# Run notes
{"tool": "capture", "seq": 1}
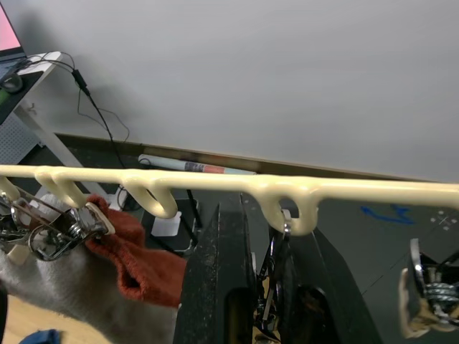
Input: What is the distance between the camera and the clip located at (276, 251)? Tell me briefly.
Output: Roughly 0.074 m.
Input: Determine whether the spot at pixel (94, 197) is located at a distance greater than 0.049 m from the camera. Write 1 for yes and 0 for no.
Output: 1
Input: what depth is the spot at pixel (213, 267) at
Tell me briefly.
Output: That's 0.065 m.
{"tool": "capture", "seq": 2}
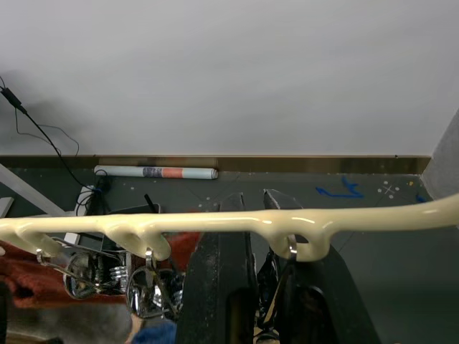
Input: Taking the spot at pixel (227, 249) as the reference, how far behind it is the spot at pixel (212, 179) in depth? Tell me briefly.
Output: The spot at pixel (212, 179) sits 1.114 m further back.
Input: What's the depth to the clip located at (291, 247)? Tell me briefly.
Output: Looks like 0.064 m.
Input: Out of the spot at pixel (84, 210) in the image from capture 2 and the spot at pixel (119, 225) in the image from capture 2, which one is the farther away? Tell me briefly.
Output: The spot at pixel (84, 210) in the image from capture 2 lies farther out.
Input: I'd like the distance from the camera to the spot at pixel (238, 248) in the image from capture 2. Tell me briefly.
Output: 0.067 m from the camera.
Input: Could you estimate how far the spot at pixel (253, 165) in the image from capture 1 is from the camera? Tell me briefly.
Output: The camera is 1.159 m from the spot at pixel (253, 165) in the image from capture 1.
